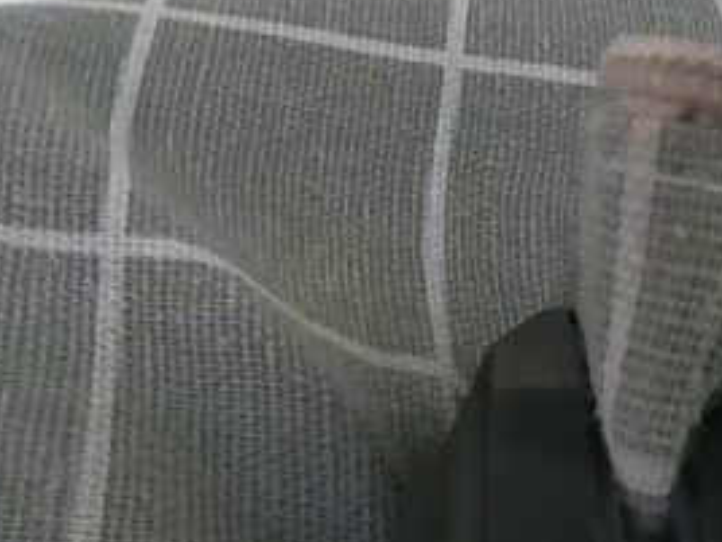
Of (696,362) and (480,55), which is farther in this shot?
(480,55)

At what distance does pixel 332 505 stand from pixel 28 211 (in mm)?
37

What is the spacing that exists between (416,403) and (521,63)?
4.2cm

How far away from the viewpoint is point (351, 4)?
12.2cm

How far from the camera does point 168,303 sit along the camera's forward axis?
0.095 meters

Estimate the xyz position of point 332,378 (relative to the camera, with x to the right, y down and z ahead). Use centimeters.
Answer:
(-0.2, 1.0, 9.6)

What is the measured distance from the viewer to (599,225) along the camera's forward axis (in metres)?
0.067

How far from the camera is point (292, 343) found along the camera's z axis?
0.097m

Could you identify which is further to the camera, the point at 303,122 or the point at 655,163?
the point at 303,122

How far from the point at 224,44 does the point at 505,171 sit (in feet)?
0.108

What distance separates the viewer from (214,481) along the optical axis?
8.5 centimetres

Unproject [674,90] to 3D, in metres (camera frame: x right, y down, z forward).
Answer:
(0.019, -0.011, 0.063)

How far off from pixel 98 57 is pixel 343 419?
45 mm

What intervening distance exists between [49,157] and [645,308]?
0.060 metres

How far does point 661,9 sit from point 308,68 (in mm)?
40

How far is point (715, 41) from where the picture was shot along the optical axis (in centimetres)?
11.2

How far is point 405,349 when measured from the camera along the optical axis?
0.101 meters

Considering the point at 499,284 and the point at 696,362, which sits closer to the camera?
the point at 696,362

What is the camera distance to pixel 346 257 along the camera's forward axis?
0.348 feet

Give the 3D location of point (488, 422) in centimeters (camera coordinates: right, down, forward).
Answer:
(0.8, 1.0, 6.9)

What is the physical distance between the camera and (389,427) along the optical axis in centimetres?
9.5
